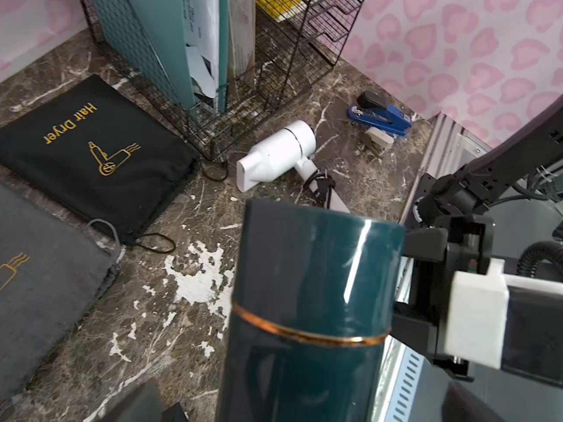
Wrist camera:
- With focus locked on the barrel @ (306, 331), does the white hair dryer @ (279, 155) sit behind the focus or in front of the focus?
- Behind the focus.
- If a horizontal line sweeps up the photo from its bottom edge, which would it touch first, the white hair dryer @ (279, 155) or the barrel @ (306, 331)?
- The barrel.
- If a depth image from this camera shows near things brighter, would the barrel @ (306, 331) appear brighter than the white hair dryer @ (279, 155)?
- Yes.
